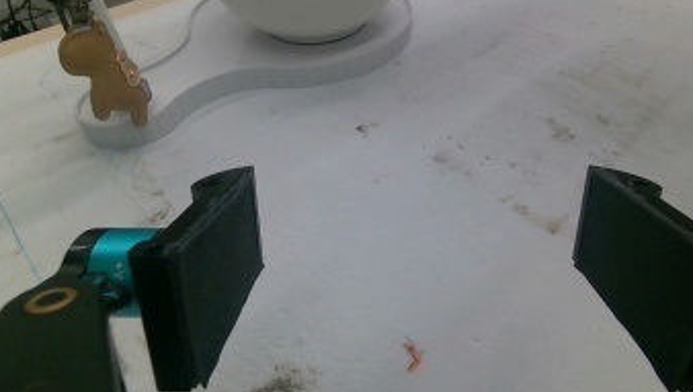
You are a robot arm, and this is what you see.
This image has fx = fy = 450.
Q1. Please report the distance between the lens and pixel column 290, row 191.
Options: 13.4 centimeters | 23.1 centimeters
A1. 23.1 centimeters

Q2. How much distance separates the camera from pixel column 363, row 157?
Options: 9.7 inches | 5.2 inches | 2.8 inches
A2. 9.7 inches

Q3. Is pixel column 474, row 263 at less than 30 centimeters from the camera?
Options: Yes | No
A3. Yes

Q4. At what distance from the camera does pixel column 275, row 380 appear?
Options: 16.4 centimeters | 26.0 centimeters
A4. 16.4 centimeters

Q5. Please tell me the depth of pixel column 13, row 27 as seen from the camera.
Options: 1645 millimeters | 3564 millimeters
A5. 1645 millimeters

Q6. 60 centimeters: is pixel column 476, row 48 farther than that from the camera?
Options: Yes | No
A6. No

